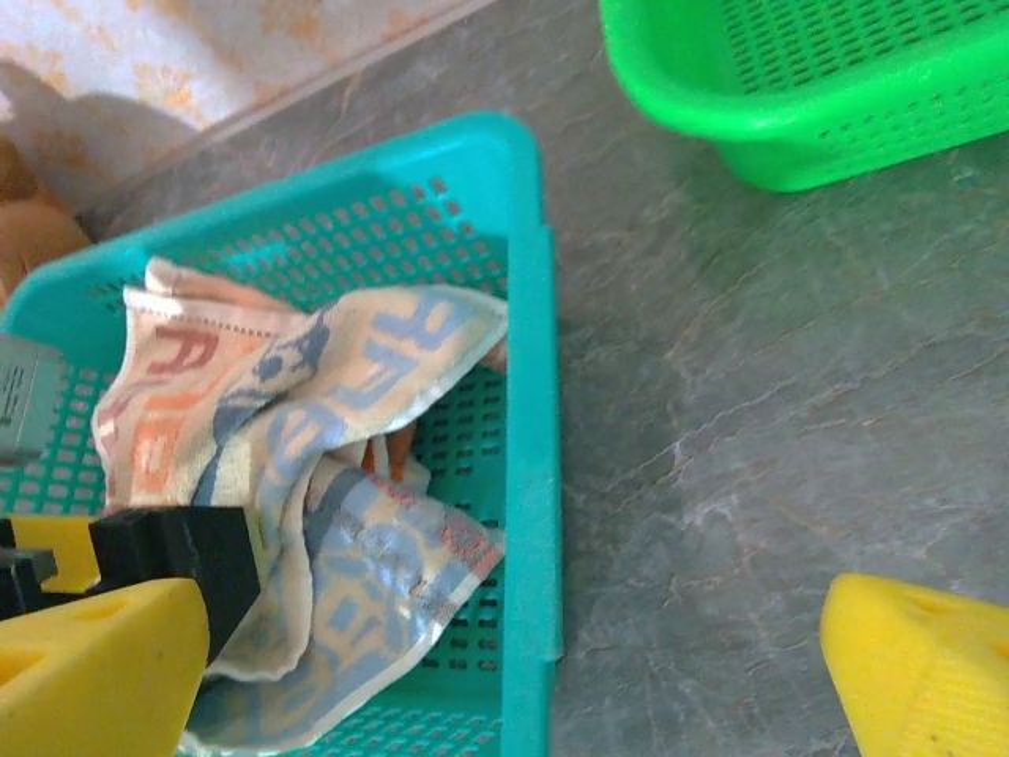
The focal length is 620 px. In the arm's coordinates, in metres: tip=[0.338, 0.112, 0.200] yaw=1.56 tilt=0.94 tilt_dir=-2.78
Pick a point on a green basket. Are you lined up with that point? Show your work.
Green basket: at (814, 93)
Spot straight below the gripper: (718, 619)
Error right in the image ~ 0.066 m
Error up in the image ~ 0.154 m
Image right, in the arm's axes = (cos(yaw), sin(yaw)) = (cos(1.56), sin(1.56)) = (0.011, 1.000)
Image up, in the arm's axes = (-sin(yaw), cos(yaw)) = (-1.000, 0.011)
Move = error right * image right + error up * image up = 0.066 * (0.011, 1.000) + 0.154 * (-1.000, 0.011) = (-0.153, 0.068) m
Goal = tip + move = (0.338, 0.112) + (-0.153, 0.068) = (0.185, 0.180) m
Length of the move = sqrt((-0.153)**2 + 0.068**2) = 0.167 m
Lined up (within 0.02 m)? 0.167 >= 0.02, so no
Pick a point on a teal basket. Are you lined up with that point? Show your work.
Teal basket: at (439, 204)
Spot straight below the gripper: (718, 619)
Error right in the image ~ -0.087 m
Error up in the image ~ 0.176 m
Image right, in the arm's axes = (cos(yaw), sin(yaw)) = (cos(1.56), sin(1.56)) = (0.011, 1.000)
Image up, in the arm's axes = (-sin(yaw), cos(yaw)) = (-1.000, 0.011)
Move = error right * image right + error up * image up = -0.087 * (0.011, 1.000) + 0.176 * (-1.000, 0.011) = (-0.177, -0.085) m
Goal = tip + move = (0.338, 0.112) + (-0.177, -0.085) = (0.161, 0.027) m
Length of the move = sqrt((-0.177)**2 + (-0.085)**2) = 0.196 m
Lined up (within 0.02 m)? 0.196 >= 0.02, so no
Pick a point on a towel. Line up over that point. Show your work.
Towel: at (243, 395)
Spot straight below the gripper: (718, 619)
Error right in the image ~ -0.176 m
Error up in the image ~ 0.094 m
Image right, in the arm's axes = (cos(yaw), sin(yaw)) = (cos(1.56), sin(1.56)) = (0.011, 1.000)
Image up, in the arm's axes = (-sin(yaw), cos(yaw)) = (-1.000, 0.011)
Move = error right * image right + error up * image up = -0.176 * (0.011, 1.000) + 0.094 * (-1.000, 0.011) = (-0.096, -0.175) m
Goal = tip + move = (0.338, 0.112) + (-0.096, -0.175) = (0.242, -0.063) m
Length of the move = sqrt((-0.096)**2 + (-0.175)**2) = 0.200 m
Lined up already (within 0.02 m)? 0.200 >= 0.02, so no
